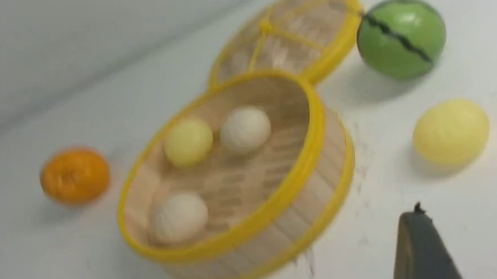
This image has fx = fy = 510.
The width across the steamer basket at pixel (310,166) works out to 7.2 in.
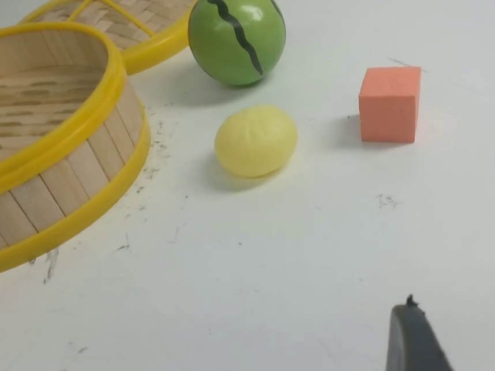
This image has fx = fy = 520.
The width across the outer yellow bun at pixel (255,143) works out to 2.0 in.
